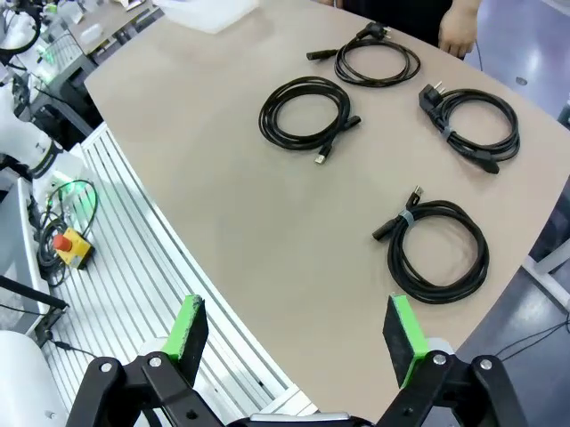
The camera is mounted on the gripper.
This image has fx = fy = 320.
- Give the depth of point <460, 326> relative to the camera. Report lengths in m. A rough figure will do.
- 0.34 meters
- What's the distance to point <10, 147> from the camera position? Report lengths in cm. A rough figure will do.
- 62 centimeters
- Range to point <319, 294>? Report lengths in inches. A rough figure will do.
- 16 inches
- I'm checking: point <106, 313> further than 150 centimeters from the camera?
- No
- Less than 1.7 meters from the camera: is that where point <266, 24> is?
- Yes
